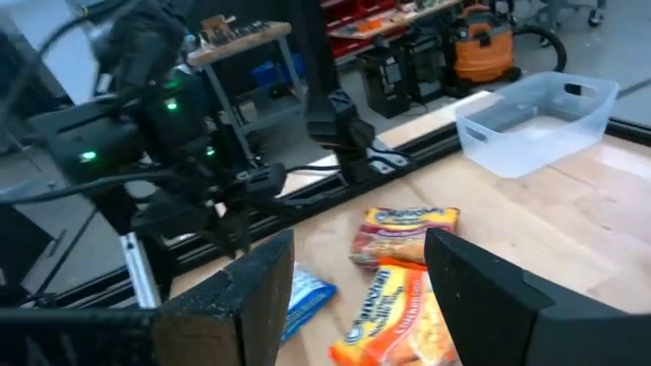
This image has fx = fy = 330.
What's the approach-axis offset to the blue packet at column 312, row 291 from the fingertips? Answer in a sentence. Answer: Depth-wise, along the approach, the blue packet at column 312, row 291 lies in front of the fingers by 225 millimeters.
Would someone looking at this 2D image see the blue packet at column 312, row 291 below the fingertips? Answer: Yes.
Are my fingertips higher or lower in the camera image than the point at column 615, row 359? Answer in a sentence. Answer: In the camera image, the fingertips appear higher than the point at column 615, row 359.
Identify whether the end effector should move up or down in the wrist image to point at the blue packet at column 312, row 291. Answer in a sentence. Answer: In the wrist camera frame, the gripper points at the blue packet at column 312, row 291 by going down.
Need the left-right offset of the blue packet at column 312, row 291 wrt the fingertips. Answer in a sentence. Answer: The left-right offset of the blue packet at column 312, row 291 with respect to the end effector is 28 millimeters left.
